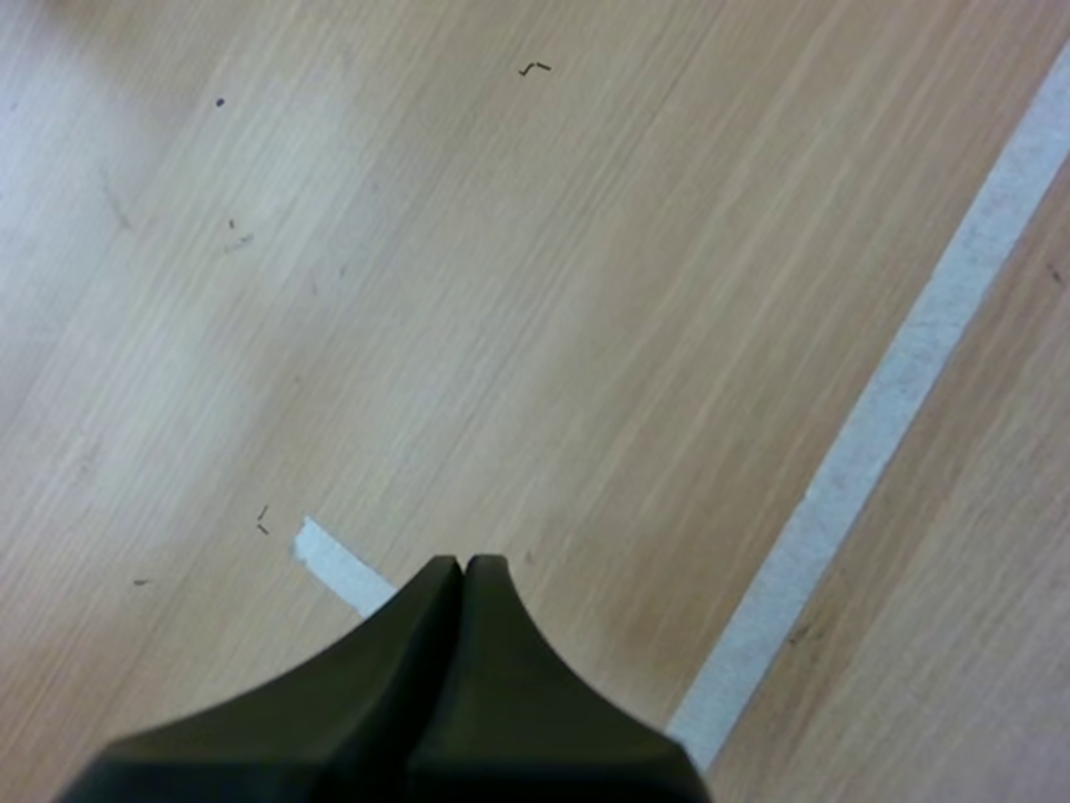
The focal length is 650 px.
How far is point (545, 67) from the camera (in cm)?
18.7
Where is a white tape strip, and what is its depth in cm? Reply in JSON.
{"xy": [1020, 179], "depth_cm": 14.5}
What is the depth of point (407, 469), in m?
0.181
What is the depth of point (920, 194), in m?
0.151
